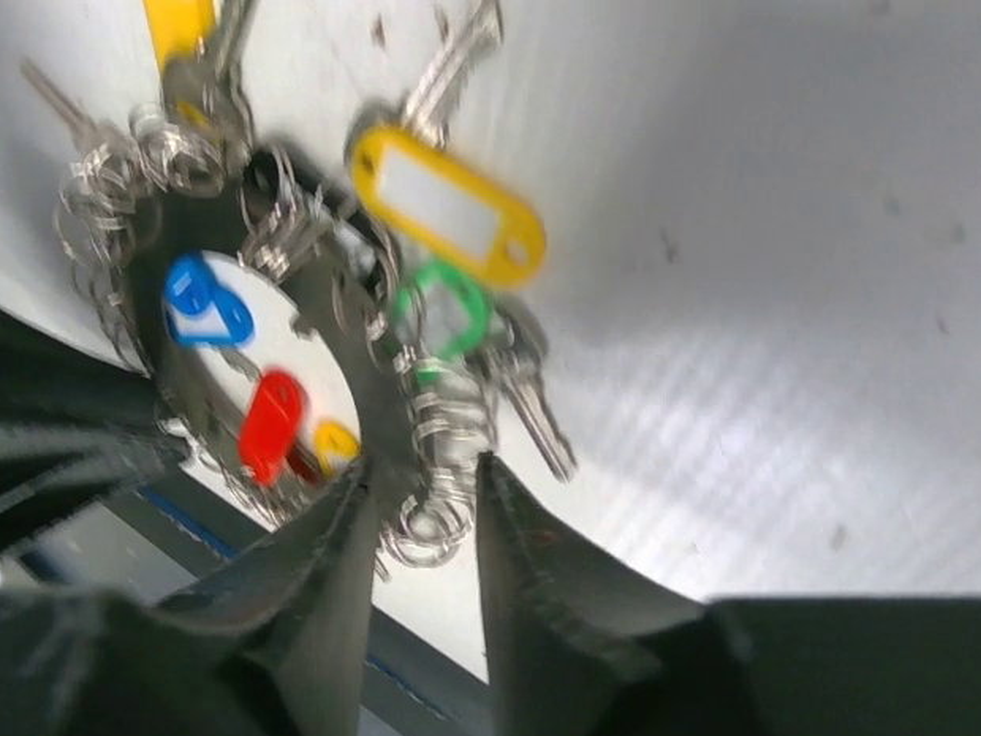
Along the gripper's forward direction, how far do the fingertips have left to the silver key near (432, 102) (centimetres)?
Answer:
5
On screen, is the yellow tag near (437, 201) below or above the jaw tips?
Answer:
Above.
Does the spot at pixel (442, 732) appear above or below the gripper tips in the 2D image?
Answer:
Below.
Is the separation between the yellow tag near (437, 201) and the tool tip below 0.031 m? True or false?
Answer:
False.
